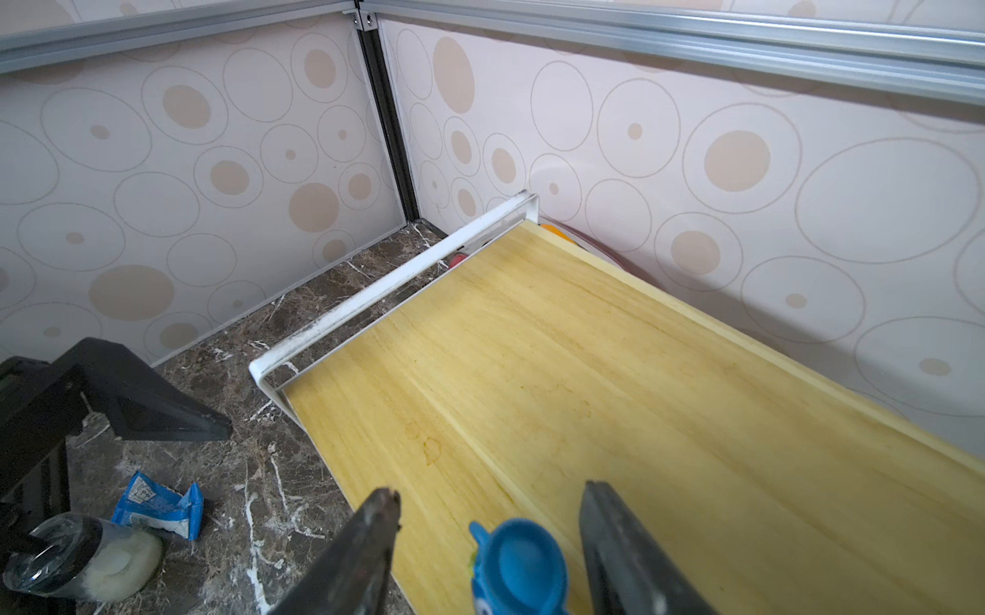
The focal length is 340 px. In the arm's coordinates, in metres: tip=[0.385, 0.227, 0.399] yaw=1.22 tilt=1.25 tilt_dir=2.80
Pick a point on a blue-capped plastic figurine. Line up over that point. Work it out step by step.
Blue-capped plastic figurine: pixel (519, 567)
Where the gripper would land: (493, 509)
Gap right in the picture ≈ 0.007 m
Gap up in the picture ≈ -0.012 m
Picture right, in the arm's axes = (cos(yaw), sin(yaw)) = (cos(1.22), sin(1.22)) = (0.344, 0.939)
Picture up, in the arm's axes = (-sin(yaw), cos(yaw)) = (-0.939, 0.344)
Move = gap right × picture right + gap up × picture up = 0.007 × (0.344, 0.939) + (-0.012) × (-0.939, 0.344) = (0.014, 0.002) m
Target = tip + move = (0.385, 0.227) + (0.014, 0.002) = (0.399, 0.229) m
Distance to move = √(0.014² + 0.002²) = 0.014 m
Lined up before the move (within 0.02 m)? 0.014 < 0.02, so yes
